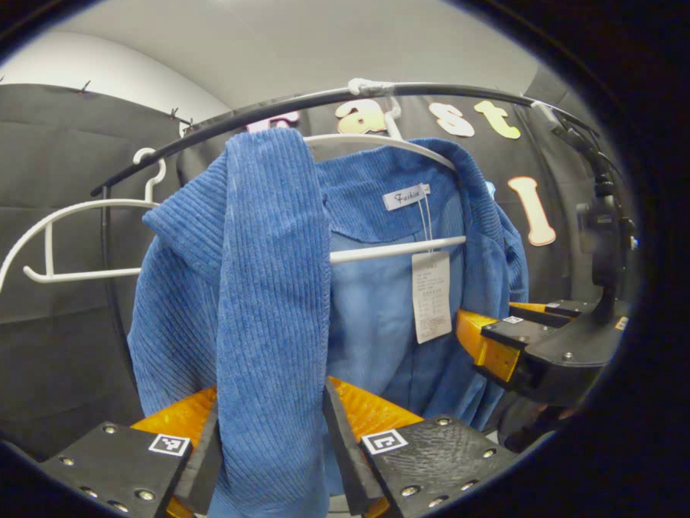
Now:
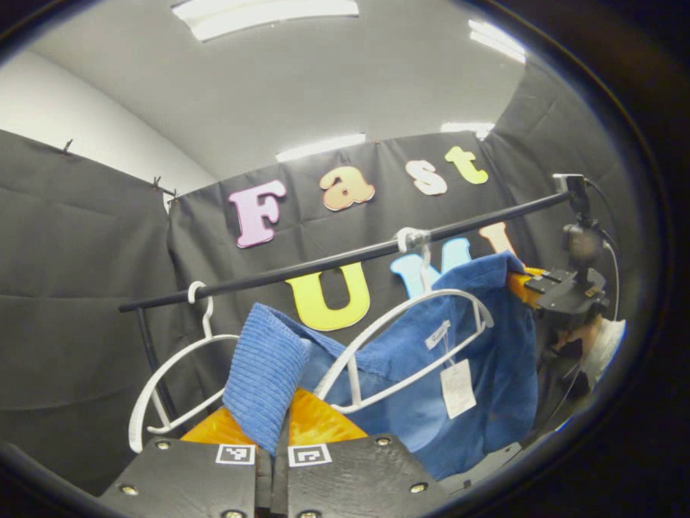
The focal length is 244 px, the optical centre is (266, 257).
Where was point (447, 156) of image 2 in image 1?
[477, 107]
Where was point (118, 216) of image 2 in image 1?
[130, 139]
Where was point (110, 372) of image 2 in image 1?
[96, 283]
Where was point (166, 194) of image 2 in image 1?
[182, 123]
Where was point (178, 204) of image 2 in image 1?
[193, 131]
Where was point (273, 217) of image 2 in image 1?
hidden
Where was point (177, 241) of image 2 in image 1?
[187, 162]
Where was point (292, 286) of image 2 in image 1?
hidden
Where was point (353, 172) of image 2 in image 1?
[372, 104]
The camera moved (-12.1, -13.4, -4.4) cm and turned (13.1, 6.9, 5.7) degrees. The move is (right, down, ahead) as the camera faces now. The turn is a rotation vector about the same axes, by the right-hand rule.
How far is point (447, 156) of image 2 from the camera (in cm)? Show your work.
Same point in image 1: (477, 107)
Lens distortion: too large to triangulate
Estimated depth ≈ 85.2 cm
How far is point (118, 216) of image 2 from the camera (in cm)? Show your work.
Same point in image 1: (130, 139)
Lens distortion: too large to triangulate
Estimated depth ≈ 96.8 cm
